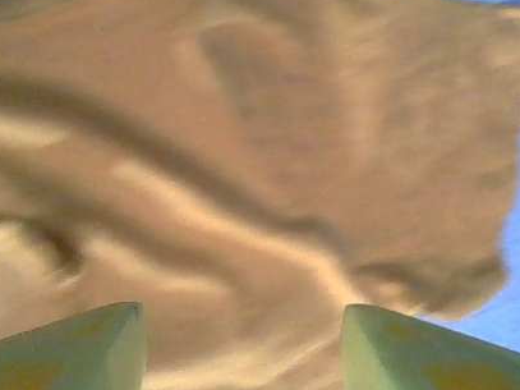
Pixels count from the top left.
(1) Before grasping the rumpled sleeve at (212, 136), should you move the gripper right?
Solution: Nope
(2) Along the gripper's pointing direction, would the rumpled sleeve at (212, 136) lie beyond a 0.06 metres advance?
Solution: Yep
